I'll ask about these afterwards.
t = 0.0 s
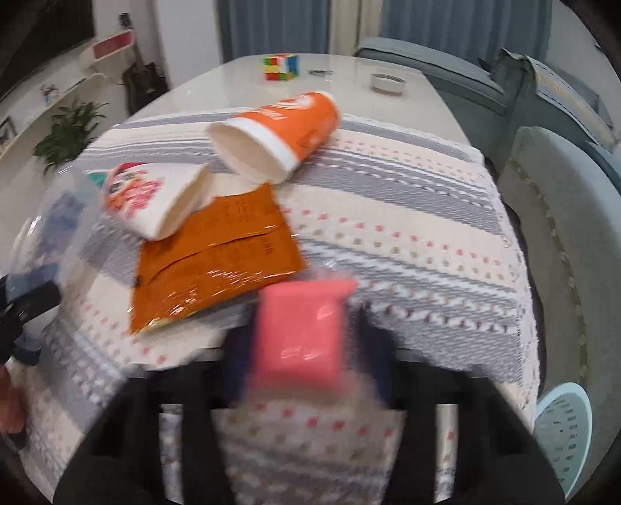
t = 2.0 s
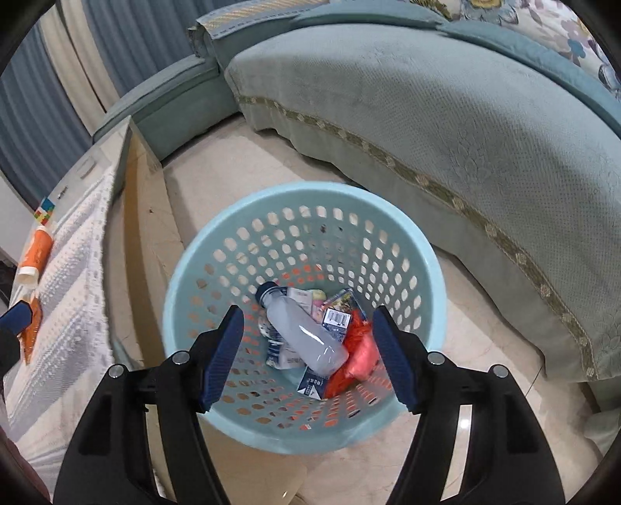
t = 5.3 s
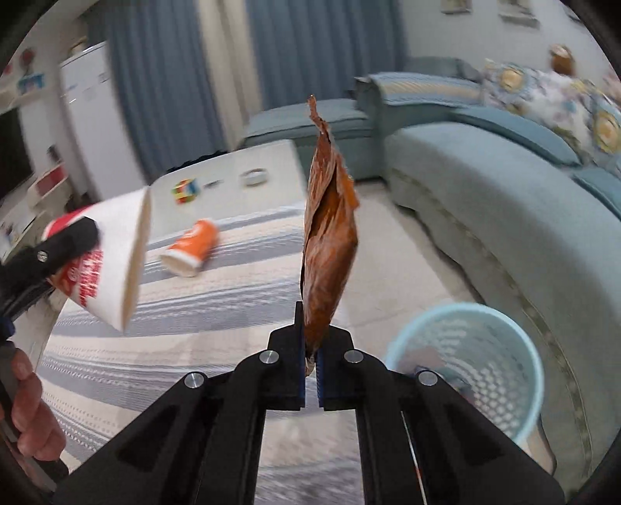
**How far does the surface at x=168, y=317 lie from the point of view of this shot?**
0.315 meters

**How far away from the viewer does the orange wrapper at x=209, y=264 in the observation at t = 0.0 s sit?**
0.121 meters

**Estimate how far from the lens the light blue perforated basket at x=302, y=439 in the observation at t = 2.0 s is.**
0.135 meters

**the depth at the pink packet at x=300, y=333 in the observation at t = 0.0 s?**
0.092 meters

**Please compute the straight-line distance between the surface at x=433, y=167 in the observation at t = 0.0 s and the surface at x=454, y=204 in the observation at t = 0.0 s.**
0.056 meters

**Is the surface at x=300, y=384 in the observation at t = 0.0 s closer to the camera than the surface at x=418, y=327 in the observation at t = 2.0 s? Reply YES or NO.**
YES

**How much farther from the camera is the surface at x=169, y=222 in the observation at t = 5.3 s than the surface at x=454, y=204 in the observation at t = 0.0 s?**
0.391 meters

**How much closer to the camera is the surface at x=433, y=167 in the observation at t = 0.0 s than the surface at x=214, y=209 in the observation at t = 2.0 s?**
0.559 meters

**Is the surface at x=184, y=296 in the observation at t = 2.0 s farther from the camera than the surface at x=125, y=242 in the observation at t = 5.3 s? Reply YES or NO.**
YES

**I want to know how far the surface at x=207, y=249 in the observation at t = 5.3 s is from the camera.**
0.402 meters

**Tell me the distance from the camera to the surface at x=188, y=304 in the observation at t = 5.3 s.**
0.331 meters

